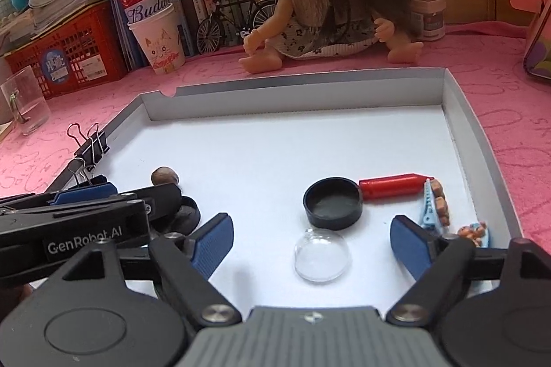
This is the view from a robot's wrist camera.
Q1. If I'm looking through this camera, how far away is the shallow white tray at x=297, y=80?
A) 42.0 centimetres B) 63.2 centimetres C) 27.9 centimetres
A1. C

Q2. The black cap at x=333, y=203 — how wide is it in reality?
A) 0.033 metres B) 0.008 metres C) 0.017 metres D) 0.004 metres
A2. A

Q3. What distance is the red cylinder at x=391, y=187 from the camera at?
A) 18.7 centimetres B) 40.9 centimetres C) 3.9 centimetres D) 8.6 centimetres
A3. A

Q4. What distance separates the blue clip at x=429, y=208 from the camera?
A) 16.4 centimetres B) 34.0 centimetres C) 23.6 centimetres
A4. A

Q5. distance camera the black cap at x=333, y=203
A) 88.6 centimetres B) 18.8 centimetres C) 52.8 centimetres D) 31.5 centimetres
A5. B

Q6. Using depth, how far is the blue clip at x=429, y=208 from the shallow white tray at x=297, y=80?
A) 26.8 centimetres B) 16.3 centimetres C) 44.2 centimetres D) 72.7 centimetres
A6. B

